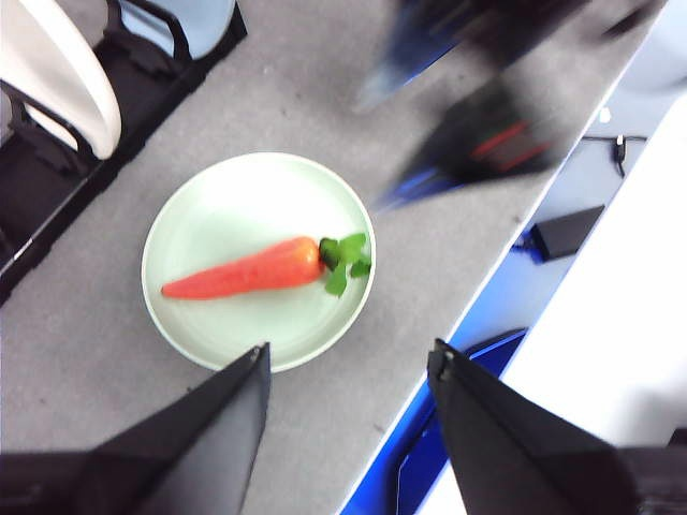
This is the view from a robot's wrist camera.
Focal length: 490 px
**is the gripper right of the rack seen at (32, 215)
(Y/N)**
Y.

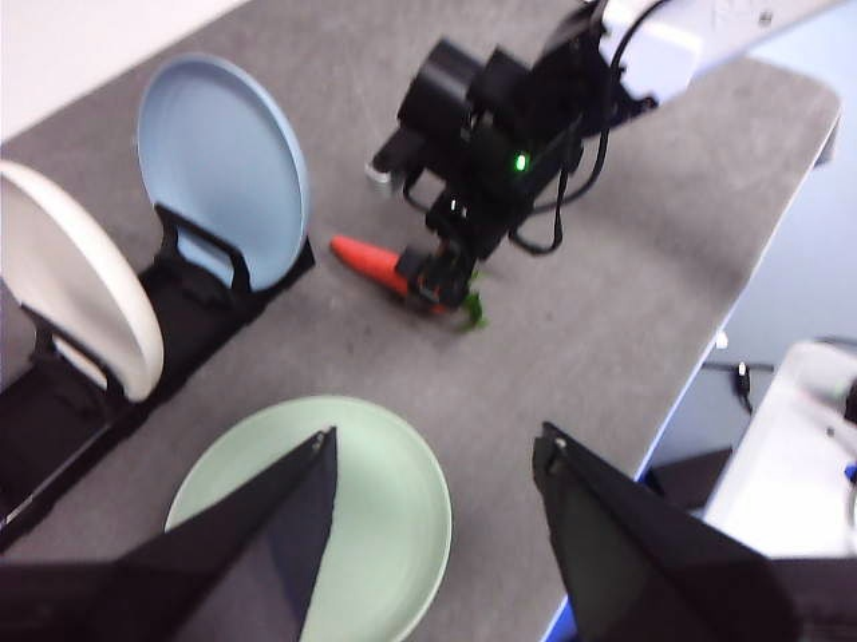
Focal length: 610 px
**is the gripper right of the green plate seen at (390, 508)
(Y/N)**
Y.

